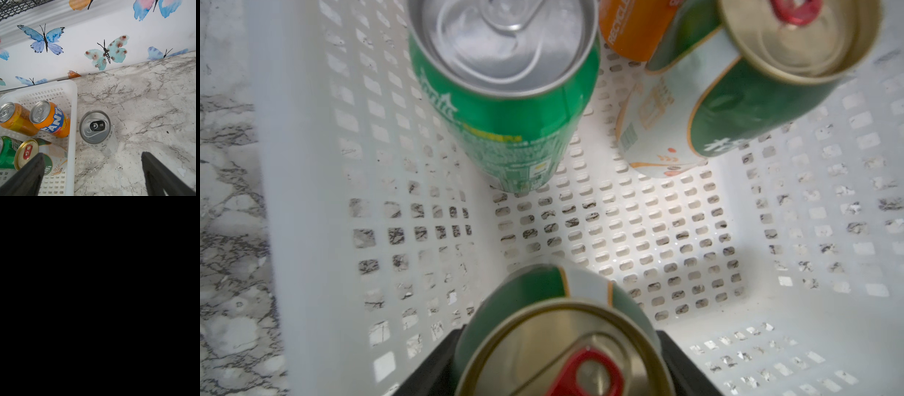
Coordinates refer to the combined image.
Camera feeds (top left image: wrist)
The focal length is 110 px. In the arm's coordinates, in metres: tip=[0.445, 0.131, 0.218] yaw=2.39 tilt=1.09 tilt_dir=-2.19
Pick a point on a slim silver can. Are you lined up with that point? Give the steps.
Slim silver can: at (94, 126)
Going straight down, the gripper lands at: (112, 173)
Offset right in the image ≈ -0.010 m
Offset up in the image ≈ 0.053 m
Image right, in the arm's axes = (cos(yaw), sin(yaw)) = (cos(2.39), sin(2.39)) = (-0.731, 0.683)
Image up, in the arm's axes = (-sin(yaw), cos(yaw)) = (-0.683, -0.731)
Move = offset right × image right + offset up × image up = -0.010 × (-0.731, 0.683) + 0.053 × (-0.683, -0.731) = (-0.029, -0.046) m
New position = tip + move = (0.445, 0.131) + (-0.029, -0.046) = (0.416, 0.085) m
Length of the move = √((-0.029)² + (-0.046)²) = 0.054 m
Lined up (within 0.02 m)? 0.054 ≥ 0.02, so no
